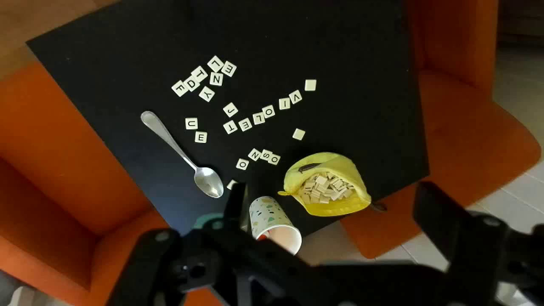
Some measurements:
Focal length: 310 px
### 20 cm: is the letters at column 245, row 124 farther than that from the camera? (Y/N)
Y

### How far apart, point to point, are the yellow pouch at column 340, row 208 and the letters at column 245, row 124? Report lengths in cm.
approximately 25.9 cm

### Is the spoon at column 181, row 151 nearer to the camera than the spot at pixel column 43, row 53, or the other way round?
the spot at pixel column 43, row 53

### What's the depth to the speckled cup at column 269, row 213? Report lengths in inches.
approximately 21.9 in

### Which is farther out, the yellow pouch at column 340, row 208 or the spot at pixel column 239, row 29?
the yellow pouch at column 340, row 208

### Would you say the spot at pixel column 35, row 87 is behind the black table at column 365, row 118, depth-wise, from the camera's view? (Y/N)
Y

